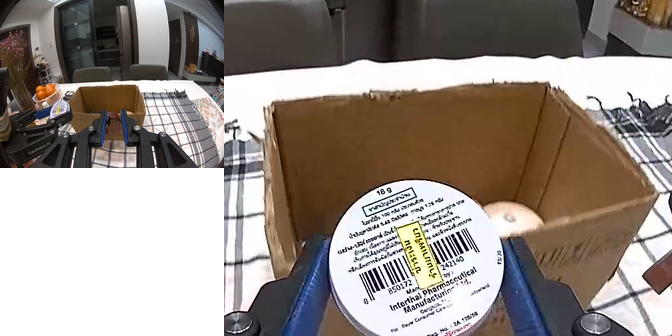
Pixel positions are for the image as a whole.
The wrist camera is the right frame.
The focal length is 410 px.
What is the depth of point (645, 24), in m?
2.311
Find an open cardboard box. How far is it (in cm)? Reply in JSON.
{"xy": [407, 144], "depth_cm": 32.9}
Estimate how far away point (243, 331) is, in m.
0.075
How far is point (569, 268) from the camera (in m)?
0.236
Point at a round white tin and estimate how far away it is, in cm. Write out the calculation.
Location: (417, 267)
Opposite edges: (329, 265), (503, 265)
Apparent span = 503 - 329 = 174 px
Physical span: about 4.7 cm
Depth = focal length * physical span / apparent span = 410 * 4.7 / 174 = 11.1 cm
